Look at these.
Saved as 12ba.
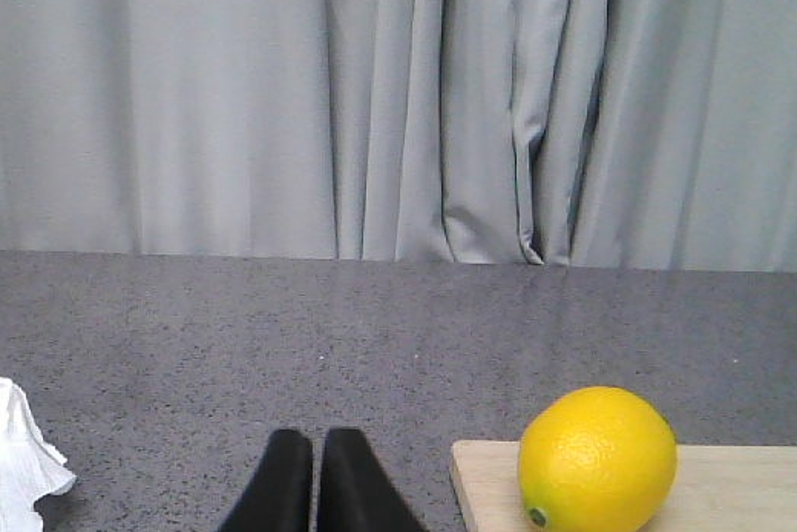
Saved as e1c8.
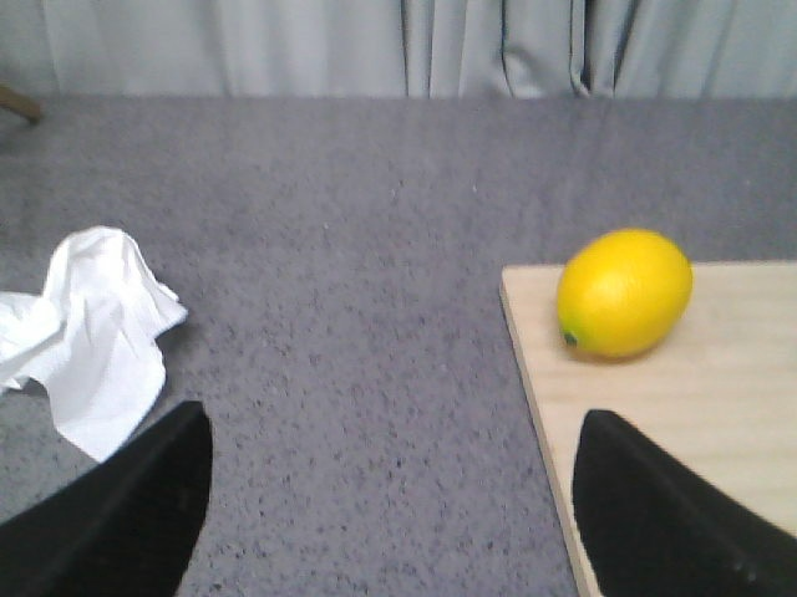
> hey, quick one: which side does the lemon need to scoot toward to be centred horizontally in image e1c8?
left
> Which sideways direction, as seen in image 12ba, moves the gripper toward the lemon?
right
